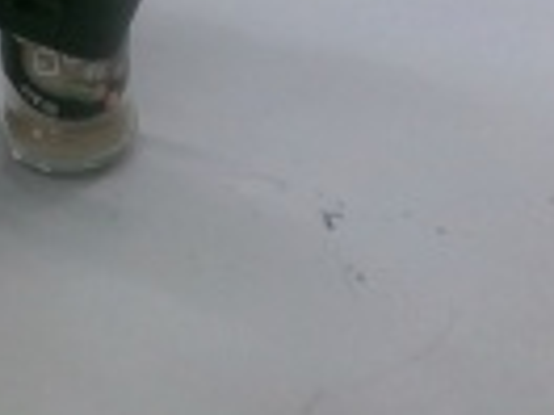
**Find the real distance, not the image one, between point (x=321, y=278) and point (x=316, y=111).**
Roughly 84 millimeters.

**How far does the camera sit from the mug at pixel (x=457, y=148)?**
The camera can't see the mug from here.

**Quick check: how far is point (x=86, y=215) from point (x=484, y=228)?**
It's about 108 millimeters.

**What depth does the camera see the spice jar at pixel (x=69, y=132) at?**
Close to 254 millimeters.

